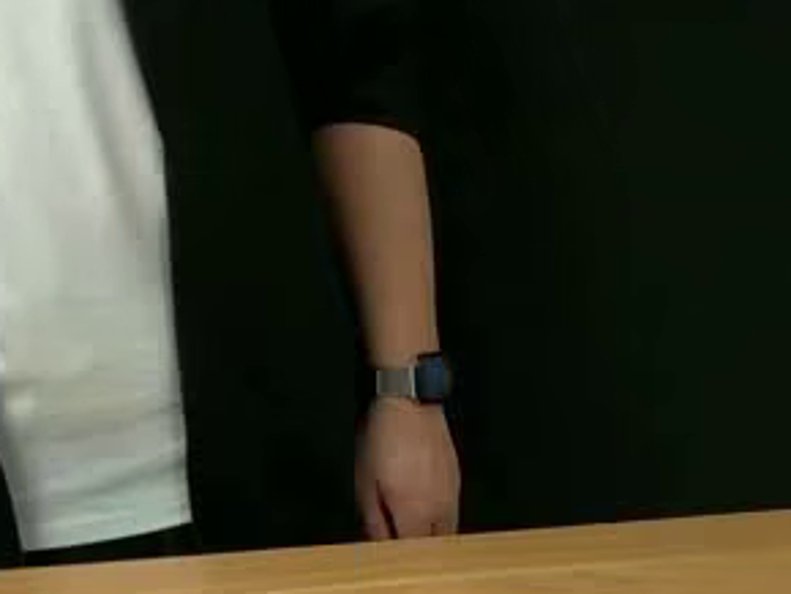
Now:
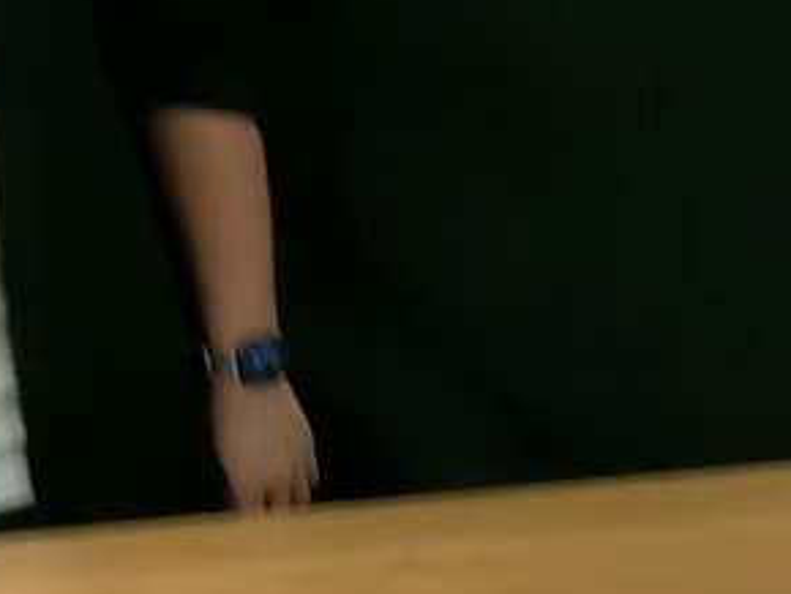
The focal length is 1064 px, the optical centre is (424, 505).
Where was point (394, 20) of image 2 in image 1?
[490, 56]
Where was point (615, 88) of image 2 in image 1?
[717, 124]
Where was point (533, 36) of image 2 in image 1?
[631, 71]
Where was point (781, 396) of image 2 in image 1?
out of view
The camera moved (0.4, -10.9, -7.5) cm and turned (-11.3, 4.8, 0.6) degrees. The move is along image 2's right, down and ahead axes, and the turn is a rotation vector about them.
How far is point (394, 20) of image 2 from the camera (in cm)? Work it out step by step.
Match in image 1: (490, 56)
Lens distortion: small
With the camera's turn undone = (490, 56) rotated by (11.3, -4.8, -0.6) degrees = (396, -217)
Disparity in y = -217 − 20 = -237 px
Pixels from centre = -217 − 505 = -722 px
Depth = (focal length × move down − pixels from centre × move ahead) / disparity = (1064 × (-10.9) − (-722) × (-7.5)) / (-237) = (-11597.6 − 5415) / (-237) = -17012.6 / (-237) = 71.8 cm
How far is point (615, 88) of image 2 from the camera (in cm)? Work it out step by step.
Match in image 1: (717, 124)
Lens distortion: small
With the camera's turn undone = (717, 124) rotated by (11.3, -4.8, -0.6) degrees = (641, -126)
Disparity in y = -126 − 88 = -214 px
Pixels from centre = -126 − 505 = -631 px
Depth = (focal length × move down − pixels from centre × move ahead) / disparity = (1064 × (-10.9) − (-631) × (-7.5)) / (-214) = (-11597.6 − 4732.5) / (-214) = -16330.1 / (-214) = 76.3 cm
